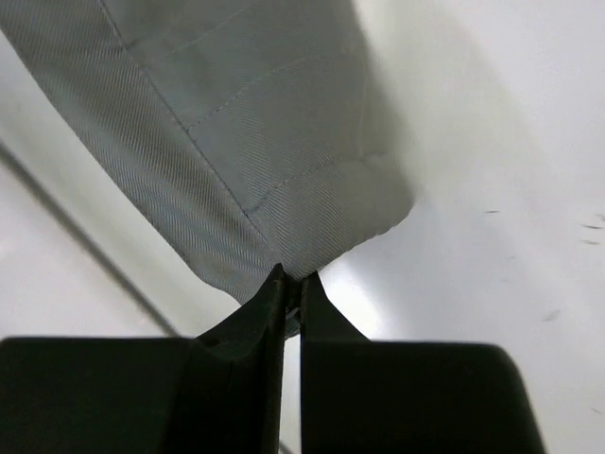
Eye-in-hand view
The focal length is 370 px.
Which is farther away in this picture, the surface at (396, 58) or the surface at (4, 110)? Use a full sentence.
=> Of the two, the surface at (396, 58) and the surface at (4, 110), the farther is the surface at (4, 110).
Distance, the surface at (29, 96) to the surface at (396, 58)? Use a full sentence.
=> Measured in 3D, the distance from the surface at (29, 96) to the surface at (396, 58) is 339 mm.
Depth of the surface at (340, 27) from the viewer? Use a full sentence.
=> The camera depth at the surface at (340, 27) is 271 mm.
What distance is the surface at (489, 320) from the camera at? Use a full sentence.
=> Seen from the camera, the surface at (489, 320) lies at a depth of 351 mm.
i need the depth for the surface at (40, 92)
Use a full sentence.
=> The surface at (40, 92) is at a depth of 344 mm.
